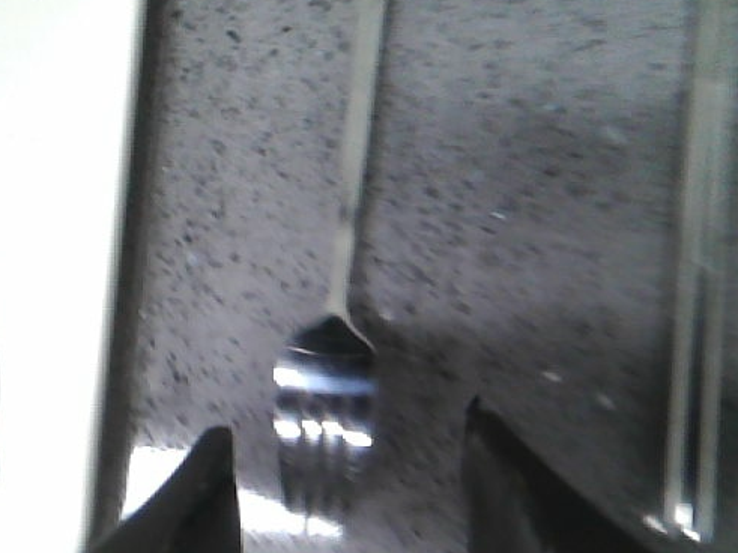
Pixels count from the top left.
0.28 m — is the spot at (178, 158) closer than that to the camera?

yes

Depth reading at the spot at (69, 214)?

0.196 m

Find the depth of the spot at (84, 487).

0.184 m

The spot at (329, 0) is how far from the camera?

0.205 m

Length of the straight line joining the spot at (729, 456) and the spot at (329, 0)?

0.159 m

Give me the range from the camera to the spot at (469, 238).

0.198 m

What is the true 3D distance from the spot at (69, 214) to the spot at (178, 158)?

0.032 m

